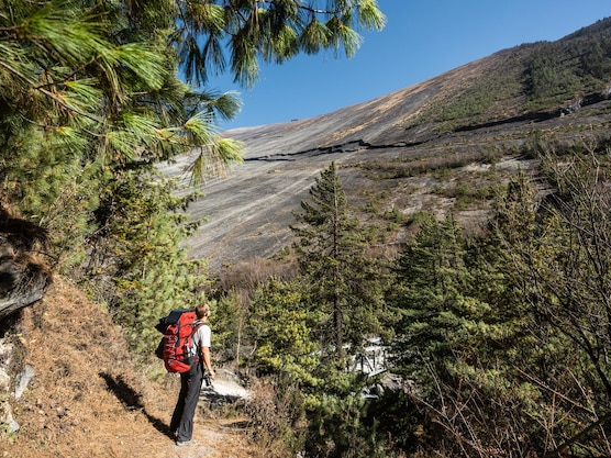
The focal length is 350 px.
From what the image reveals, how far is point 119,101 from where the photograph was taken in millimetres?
2191

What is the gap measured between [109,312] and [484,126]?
43.2 meters

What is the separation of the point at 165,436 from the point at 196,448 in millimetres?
382

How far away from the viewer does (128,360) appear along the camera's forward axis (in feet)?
17.2

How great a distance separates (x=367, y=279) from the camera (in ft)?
37.7

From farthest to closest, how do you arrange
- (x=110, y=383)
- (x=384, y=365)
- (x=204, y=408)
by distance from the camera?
(x=384, y=365)
(x=204, y=408)
(x=110, y=383)

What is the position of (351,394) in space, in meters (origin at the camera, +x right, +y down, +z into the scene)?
(0.88, 3.17, 6.75)

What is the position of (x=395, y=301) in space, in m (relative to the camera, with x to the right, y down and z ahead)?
(3.35, 2.70, 13.08)

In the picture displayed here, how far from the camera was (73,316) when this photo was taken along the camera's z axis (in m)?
4.88

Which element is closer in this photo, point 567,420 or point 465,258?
point 567,420

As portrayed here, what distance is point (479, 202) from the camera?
77.1 feet

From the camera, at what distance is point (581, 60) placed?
1861 inches

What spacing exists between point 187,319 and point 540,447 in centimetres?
330

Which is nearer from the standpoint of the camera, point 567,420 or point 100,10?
point 100,10

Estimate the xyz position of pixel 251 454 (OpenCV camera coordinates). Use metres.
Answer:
(-0.61, 2.57, 4.08)

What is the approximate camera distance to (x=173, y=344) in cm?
353

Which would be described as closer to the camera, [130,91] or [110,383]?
[130,91]

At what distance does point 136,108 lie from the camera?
243 cm

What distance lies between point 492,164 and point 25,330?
3193 cm

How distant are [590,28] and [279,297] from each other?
88921mm

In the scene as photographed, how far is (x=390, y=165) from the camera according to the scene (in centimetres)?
3551

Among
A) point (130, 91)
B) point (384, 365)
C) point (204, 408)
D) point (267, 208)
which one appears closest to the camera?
point (130, 91)

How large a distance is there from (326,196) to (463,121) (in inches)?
1497
